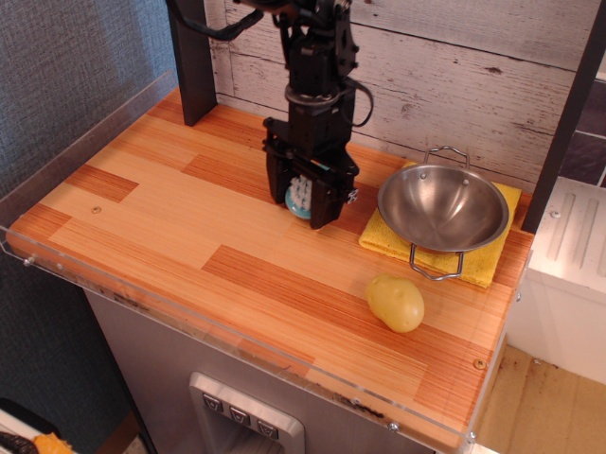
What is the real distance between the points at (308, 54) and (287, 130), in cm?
8.1
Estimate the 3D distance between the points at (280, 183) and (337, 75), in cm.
11.8
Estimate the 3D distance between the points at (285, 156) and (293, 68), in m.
0.09
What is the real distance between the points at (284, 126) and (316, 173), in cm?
5.0
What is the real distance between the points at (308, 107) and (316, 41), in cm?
4.6
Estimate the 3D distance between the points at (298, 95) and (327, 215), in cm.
9.8
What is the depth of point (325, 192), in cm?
43.9
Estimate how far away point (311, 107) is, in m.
0.41
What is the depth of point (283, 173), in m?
0.48
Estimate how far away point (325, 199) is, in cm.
44.2
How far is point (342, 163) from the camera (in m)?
0.43
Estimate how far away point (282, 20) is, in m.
0.39
